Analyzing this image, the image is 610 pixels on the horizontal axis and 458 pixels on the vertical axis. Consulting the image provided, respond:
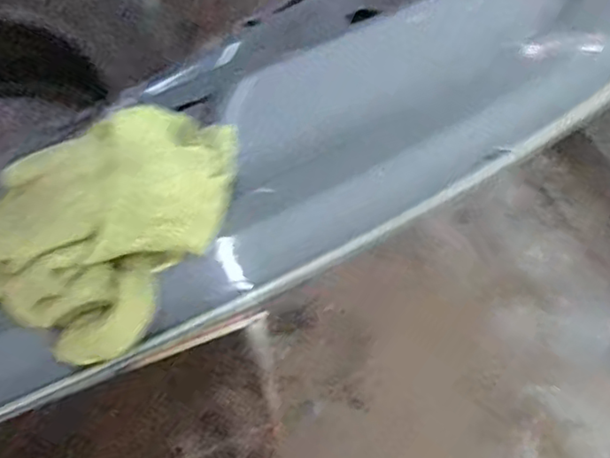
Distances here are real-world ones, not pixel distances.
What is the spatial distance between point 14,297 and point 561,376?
1640 millimetres

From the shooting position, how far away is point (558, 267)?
177.1 cm

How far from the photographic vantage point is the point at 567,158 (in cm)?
174.0

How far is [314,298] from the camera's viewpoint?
167.6cm

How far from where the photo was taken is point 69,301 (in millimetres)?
305

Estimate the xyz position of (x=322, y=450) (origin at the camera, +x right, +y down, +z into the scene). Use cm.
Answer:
(4.5, 55.7, 162.3)

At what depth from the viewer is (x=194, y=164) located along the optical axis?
0.34 meters

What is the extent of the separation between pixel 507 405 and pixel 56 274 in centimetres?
149.8

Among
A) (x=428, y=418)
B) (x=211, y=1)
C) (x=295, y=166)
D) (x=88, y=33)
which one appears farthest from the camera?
(x=428, y=418)

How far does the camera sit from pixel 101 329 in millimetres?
296

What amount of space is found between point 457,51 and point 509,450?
1.39 m

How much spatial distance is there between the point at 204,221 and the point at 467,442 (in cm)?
144.7

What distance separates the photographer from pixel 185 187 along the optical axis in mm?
326

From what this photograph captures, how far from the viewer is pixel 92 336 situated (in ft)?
0.97

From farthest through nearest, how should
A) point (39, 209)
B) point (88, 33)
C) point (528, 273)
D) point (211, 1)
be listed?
point (528, 273) > point (211, 1) > point (88, 33) > point (39, 209)

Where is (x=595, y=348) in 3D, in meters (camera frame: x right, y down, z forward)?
(0.777, 0.320, 1.674)

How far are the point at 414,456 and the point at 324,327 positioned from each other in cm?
39.4

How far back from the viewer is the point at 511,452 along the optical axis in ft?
5.13

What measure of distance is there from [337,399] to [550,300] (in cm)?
65.5

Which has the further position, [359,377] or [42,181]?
[359,377]

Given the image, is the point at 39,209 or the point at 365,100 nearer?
the point at 39,209

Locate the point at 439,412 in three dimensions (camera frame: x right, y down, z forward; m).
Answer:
(0.340, 0.463, 1.609)

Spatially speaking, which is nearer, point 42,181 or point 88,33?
point 42,181
